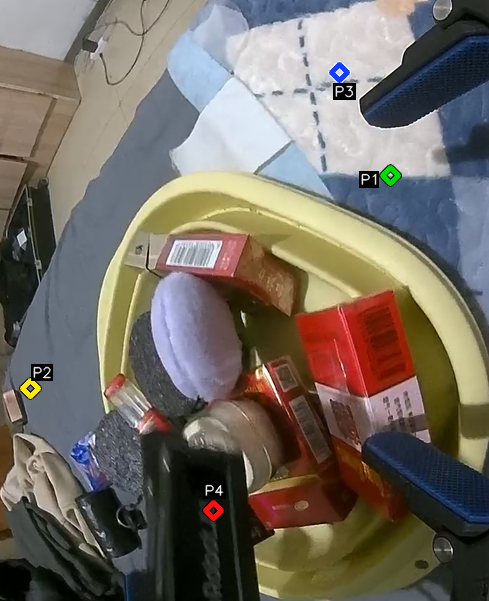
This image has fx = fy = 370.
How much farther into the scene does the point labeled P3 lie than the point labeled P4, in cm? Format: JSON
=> {"result_cm": 8.9}
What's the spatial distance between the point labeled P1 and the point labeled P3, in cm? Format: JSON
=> {"result_cm": 6.5}
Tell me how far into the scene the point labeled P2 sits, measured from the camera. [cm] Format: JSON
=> {"result_cm": 49.8}
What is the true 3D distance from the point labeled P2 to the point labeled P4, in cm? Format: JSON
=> {"result_cm": 54.0}
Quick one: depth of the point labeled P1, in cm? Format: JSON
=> {"result_cm": 16.2}
